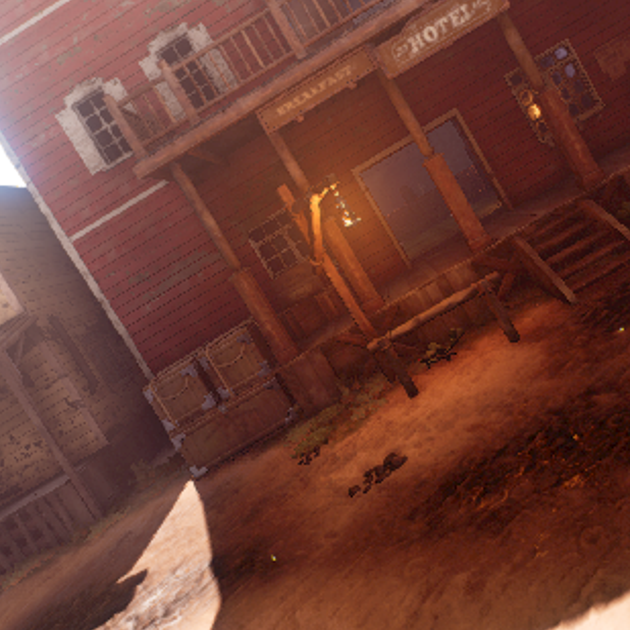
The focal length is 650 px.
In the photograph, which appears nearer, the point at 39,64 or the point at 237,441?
the point at 237,441

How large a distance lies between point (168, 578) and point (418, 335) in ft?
16.6

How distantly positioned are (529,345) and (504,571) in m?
4.23

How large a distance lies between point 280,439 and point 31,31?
9.46 metres

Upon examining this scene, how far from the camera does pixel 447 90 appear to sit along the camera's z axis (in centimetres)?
1254

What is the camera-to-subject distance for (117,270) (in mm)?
13686

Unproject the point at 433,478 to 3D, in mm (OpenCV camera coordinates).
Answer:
(1119, 1509, 6091)

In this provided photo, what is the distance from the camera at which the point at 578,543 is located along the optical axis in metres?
4.04

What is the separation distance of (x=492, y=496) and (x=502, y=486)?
0.13 meters

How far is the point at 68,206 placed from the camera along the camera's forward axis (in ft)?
44.5

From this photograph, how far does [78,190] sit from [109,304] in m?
2.40

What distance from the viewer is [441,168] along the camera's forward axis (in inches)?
398

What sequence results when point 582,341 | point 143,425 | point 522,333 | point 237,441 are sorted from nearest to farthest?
1. point 582,341
2. point 522,333
3. point 237,441
4. point 143,425

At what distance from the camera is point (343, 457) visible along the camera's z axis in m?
8.08

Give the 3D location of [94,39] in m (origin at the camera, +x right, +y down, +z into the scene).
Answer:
(-4.33, -5.48, 12.98)

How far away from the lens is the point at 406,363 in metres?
10.2

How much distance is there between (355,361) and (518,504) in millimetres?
6089

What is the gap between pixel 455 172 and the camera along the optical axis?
24.3 m

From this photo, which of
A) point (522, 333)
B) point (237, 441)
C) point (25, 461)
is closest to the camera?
point (522, 333)

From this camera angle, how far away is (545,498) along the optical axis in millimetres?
4684

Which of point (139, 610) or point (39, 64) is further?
point (39, 64)

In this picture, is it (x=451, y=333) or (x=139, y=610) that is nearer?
(x=139, y=610)

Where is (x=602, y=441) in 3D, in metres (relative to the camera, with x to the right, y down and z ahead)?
(2.23, 0.97, 4.96)
